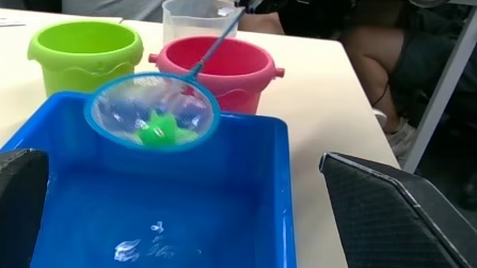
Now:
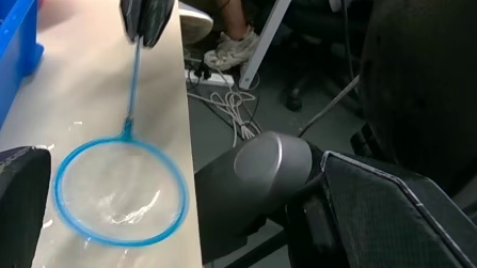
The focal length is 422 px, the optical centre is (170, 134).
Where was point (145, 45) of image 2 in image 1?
hidden
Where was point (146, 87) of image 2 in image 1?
hidden
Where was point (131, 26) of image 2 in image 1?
hidden
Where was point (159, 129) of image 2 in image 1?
out of view
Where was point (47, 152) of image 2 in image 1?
on the gripper
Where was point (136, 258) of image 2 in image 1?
out of view
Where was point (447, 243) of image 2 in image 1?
on the gripper
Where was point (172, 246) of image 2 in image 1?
out of view
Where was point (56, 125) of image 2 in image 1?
out of view
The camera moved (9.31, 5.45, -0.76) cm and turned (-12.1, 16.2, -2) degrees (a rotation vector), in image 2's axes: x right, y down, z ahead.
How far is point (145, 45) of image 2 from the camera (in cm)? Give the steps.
In image 1: hidden, so can't triangulate
Depth ≈ 31.7 cm
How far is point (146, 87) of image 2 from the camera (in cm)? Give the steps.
In image 1: hidden, so can't triangulate
Depth ≈ 39.7 cm
